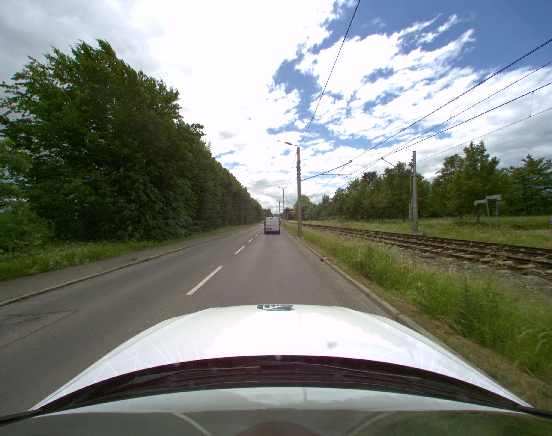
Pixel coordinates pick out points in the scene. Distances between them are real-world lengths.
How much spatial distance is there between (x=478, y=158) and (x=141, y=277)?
108 feet

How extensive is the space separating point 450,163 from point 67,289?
46.4 m

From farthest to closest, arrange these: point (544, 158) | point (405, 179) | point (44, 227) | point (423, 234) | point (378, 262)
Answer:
point (544, 158) → point (405, 179) → point (423, 234) → point (44, 227) → point (378, 262)

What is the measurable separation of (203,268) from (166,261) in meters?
2.72

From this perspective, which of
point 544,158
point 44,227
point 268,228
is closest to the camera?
point 44,227

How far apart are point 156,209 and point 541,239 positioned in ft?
79.3

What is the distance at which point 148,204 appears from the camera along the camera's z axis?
1565cm

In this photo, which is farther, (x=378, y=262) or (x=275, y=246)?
(x=275, y=246)

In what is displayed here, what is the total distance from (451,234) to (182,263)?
21668mm

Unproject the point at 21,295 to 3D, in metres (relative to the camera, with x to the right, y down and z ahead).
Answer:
(-5.72, 1.72, 4.91)

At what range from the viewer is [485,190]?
2437 cm

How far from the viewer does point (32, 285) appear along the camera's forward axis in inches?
223

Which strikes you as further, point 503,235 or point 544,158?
point 544,158

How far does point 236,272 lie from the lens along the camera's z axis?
6793 millimetres

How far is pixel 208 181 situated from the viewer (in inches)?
1131

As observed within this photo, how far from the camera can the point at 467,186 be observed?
2448 cm

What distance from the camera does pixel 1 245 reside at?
705 centimetres

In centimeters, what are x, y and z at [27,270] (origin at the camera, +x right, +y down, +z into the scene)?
(-748, 155, 657)

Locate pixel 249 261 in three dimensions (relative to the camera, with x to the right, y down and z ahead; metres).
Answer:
(-1.01, 1.65, 8.50)

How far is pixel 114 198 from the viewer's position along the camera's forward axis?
13.9 meters

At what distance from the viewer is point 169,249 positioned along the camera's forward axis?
13.1m

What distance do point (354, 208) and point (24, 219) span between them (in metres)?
55.8

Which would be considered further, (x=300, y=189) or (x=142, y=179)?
(x=300, y=189)
